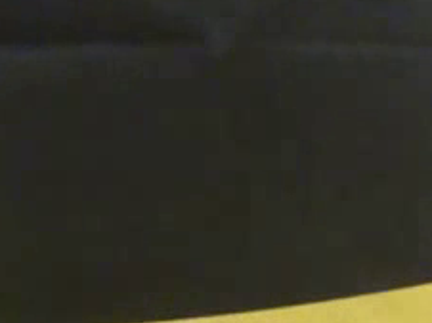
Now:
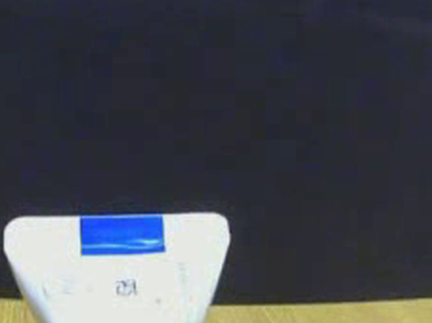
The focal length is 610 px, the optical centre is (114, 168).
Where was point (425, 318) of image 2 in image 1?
[389, 310]
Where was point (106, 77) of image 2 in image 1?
[54, 128]
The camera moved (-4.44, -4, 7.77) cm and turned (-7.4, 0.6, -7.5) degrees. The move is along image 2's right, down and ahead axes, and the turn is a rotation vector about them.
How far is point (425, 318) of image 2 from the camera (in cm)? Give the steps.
Same point in image 1: (389, 310)
Lens distortion: too large to triangulate
Depth ~ 56.2 cm
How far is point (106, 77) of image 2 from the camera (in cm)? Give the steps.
Same point in image 1: (54, 128)
Lens distortion: too large to triangulate
Depth ~ 48.7 cm
